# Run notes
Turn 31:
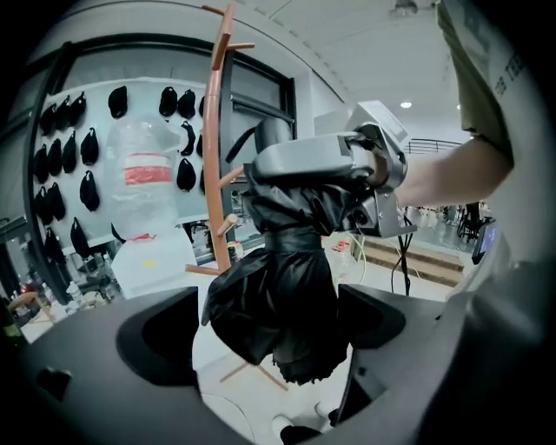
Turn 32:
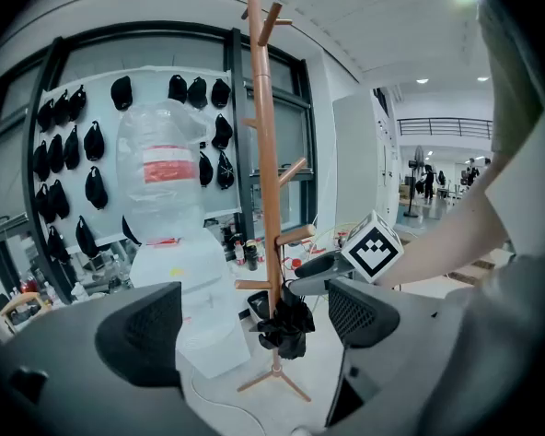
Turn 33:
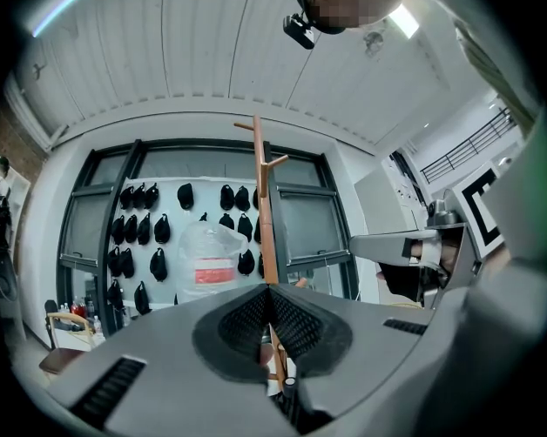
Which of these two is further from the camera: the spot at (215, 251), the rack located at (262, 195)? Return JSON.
{"answer": "spot at (215, 251)"}
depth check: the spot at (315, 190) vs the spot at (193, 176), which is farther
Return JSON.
{"answer": "spot at (315, 190)"}
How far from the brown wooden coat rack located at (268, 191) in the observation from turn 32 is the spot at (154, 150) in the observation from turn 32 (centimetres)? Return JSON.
{"answer_cm": 33.2}
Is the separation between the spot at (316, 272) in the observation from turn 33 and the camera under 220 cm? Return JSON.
{"answer": true}
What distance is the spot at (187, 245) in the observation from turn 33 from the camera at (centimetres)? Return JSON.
{"answer_cm": 45.7}
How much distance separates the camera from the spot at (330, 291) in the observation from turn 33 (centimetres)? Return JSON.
{"answer_cm": 133.6}
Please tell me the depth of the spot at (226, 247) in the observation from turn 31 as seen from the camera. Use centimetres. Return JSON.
{"answer_cm": 29.8}
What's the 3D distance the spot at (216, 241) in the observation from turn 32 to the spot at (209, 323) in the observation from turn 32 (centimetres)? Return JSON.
{"answer_cm": 33.0}
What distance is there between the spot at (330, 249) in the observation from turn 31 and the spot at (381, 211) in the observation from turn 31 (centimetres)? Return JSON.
{"answer_cm": 116.5}
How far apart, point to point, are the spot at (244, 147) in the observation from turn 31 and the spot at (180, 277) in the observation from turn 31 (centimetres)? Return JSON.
{"answer_cm": 115.9}
